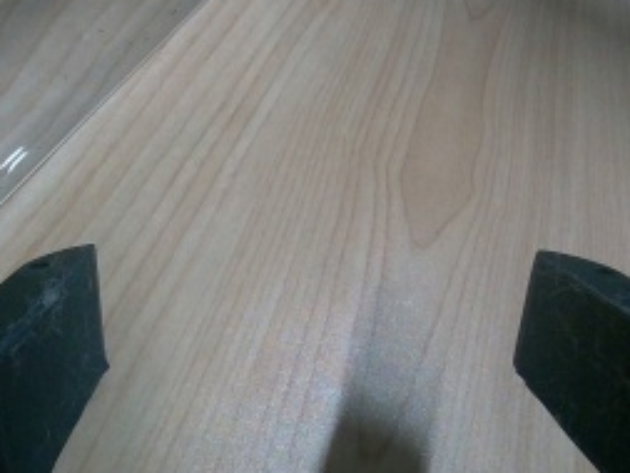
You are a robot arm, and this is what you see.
Please report the distance between the lens and the spot at pixel x=90, y=282. I need it in m. Leave out the unit.
0.083

Please report the distance between the lens and the spot at pixel x=516, y=13. I need it in m. Leave out the unit.
0.242

Please report the distance between the lens and the spot at pixel x=489, y=153. I need it in m. Leave out the unit.
0.179

Please report the distance between the lens and the spot at pixel x=80, y=466. I need it in m. Leave out the unit.
0.088

Please report the distance between the lens and the spot at pixel x=252, y=3. I need it in m. Leave out the unit.
0.181

